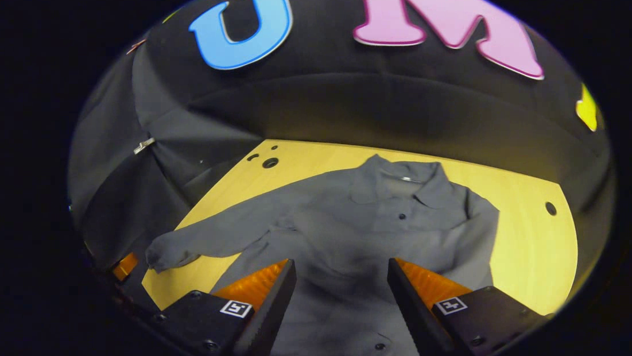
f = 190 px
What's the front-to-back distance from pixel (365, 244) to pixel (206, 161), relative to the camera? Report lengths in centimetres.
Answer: ~46.0 centimetres.
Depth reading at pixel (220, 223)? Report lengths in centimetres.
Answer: ~38.0 centimetres.
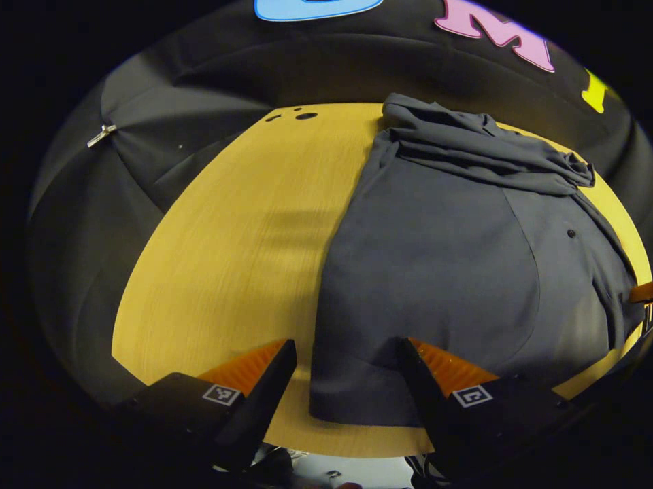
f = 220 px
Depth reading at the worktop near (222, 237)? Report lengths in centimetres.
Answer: ~22.9 centimetres.
